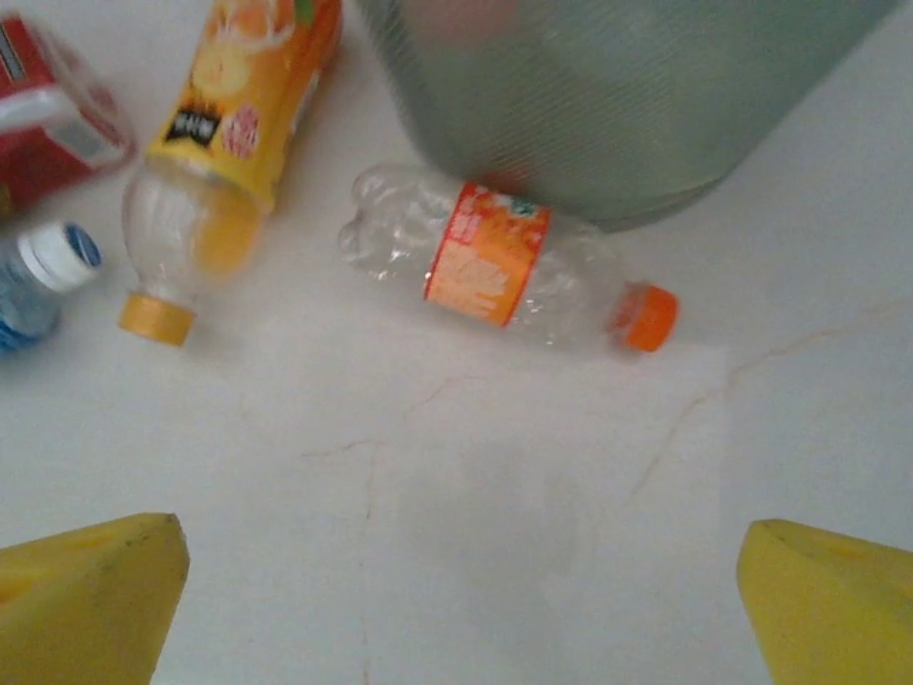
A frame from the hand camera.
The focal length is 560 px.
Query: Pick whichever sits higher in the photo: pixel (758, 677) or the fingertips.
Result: The fingertips
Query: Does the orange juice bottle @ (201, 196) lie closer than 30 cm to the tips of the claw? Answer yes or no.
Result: Yes
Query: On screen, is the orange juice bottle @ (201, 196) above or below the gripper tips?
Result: Above
